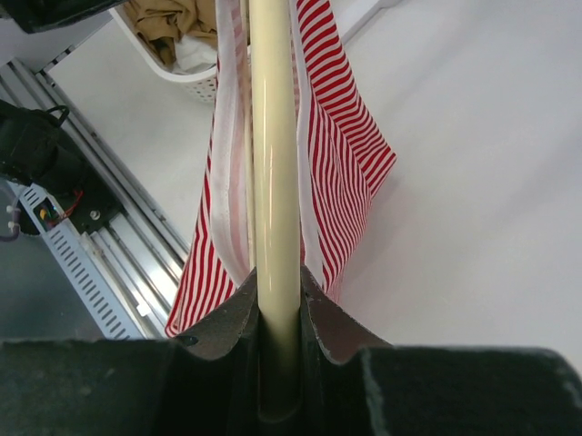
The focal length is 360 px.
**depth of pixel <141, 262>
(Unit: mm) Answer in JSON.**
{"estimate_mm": 474}

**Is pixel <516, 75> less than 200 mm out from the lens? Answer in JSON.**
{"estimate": false}

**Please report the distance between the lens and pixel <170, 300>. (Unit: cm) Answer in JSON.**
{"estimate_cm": 45}

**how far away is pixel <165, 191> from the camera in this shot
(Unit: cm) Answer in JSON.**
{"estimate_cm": 50}

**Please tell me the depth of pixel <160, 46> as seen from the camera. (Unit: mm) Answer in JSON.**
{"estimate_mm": 533}

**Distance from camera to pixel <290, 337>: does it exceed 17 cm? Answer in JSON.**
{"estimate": false}

